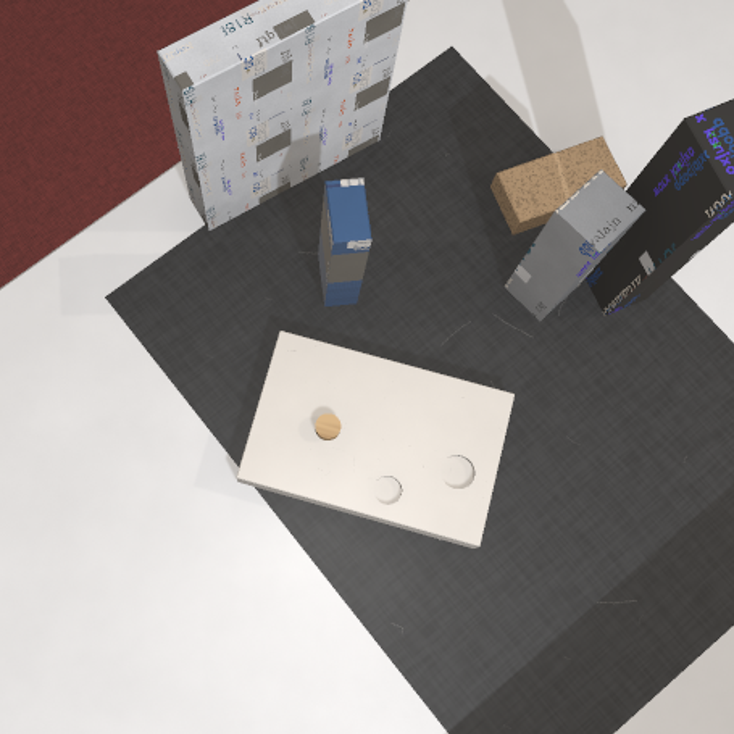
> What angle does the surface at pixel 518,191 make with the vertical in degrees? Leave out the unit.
89
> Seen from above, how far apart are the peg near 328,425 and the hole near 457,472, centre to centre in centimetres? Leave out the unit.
8.1
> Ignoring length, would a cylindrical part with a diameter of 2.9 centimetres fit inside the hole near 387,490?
nope
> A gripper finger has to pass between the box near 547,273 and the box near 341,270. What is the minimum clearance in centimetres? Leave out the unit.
9.5
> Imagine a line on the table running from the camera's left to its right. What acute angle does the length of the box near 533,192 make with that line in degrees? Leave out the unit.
22
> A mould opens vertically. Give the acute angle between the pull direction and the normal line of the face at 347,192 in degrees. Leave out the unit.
0
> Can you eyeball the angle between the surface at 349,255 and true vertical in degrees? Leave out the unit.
0
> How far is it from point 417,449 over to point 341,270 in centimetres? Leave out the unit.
11.6
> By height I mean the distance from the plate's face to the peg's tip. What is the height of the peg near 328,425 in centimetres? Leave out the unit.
0.7
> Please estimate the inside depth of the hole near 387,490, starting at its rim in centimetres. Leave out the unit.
0.3
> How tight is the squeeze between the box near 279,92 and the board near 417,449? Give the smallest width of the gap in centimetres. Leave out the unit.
8.6
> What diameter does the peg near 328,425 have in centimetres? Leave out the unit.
1.5
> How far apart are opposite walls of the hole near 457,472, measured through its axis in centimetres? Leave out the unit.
2.0
